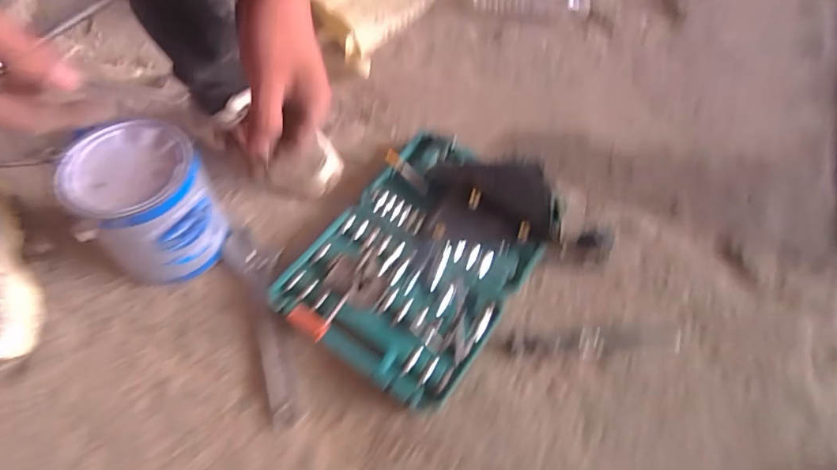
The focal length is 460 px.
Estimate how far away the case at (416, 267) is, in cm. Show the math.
Edges: (475, 155), (333, 354)
True size ~ 34.7 cm
Size in the image = sqrt((475 - 333)**2 + (354 - 155)**2) = 244 px
Distance = focal length * true size / size in the image = 460 * 34.7 / 244 = 65.4 cm
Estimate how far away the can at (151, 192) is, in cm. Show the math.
Edges: (83, 133), (210, 269)
True size ~ 24.5 cm
Size in the image = sqrt((210 - 83)**2 + (269 - 133)**2) = 186 px
Distance = focal length * true size / size in the image = 460 * 24.5 / 186 = 60.6 cm
